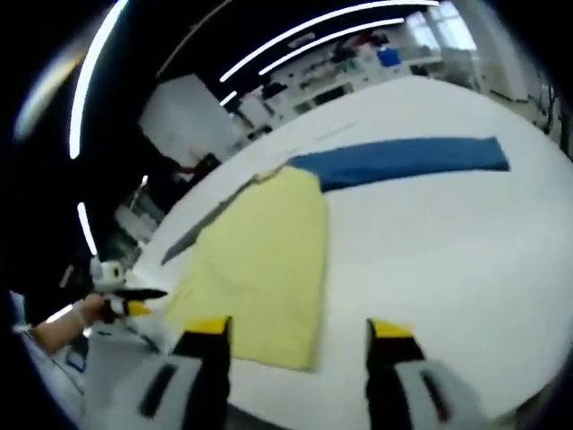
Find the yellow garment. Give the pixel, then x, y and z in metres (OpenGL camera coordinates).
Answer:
[260,269], at (-0.045, -0.049, -0.235)

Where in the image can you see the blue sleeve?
(403,161)

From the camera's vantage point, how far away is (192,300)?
286 mm

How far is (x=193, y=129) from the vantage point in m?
2.250

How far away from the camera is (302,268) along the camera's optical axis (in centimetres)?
19.8

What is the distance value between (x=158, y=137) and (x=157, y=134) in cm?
6.9

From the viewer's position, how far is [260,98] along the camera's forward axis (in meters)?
2.067

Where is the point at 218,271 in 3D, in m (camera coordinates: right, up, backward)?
(-0.125, -0.067, -0.285)

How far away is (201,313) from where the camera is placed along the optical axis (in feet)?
0.808

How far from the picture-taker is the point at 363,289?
14.8 centimetres

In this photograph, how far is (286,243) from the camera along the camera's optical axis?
239 millimetres

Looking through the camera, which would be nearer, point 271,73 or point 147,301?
point 147,301

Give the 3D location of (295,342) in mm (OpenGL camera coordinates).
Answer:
(1, -99, -146)

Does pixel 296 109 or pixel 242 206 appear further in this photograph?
pixel 296 109

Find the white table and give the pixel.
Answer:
[448,260]

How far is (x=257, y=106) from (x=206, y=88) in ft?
5.311

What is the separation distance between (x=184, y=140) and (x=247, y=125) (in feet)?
3.487

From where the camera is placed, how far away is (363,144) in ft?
1.039

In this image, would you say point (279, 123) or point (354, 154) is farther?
point (279, 123)

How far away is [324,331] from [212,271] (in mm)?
229
